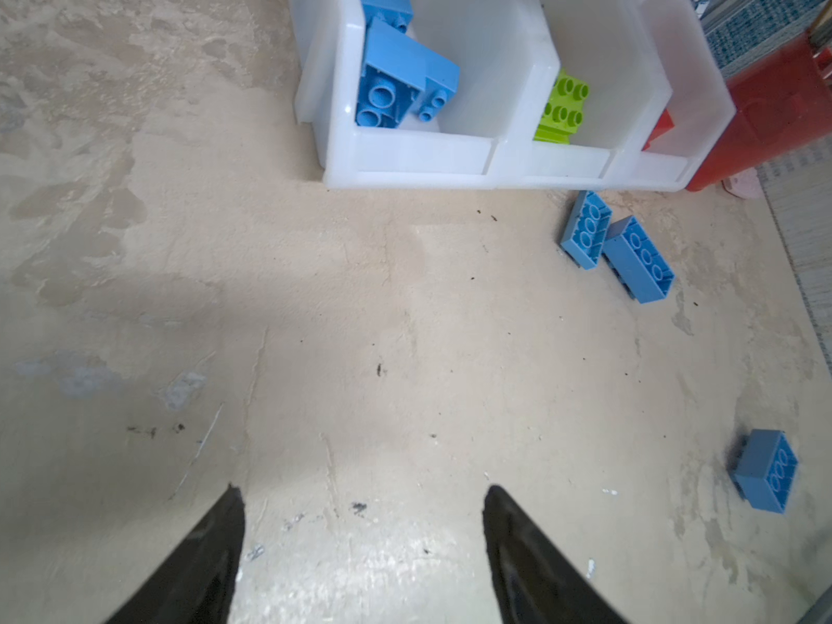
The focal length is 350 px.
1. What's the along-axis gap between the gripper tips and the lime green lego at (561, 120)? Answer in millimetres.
202 mm along the approach axis.
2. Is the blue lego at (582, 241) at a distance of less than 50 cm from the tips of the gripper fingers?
Yep.
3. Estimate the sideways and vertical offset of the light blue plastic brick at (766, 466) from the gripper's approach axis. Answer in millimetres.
Aligning the claw with the light blue plastic brick at (766, 466) in gripper coordinates takes 341 mm to the right and 160 mm down.
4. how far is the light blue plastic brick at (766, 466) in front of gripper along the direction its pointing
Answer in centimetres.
13.9 cm more.
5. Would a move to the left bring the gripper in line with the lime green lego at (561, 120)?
Nope.
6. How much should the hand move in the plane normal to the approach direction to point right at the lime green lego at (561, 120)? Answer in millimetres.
To line the gripper up with the lime green lego at (561, 120) in its own frame, it should move 139 mm to the right and 84 mm up.
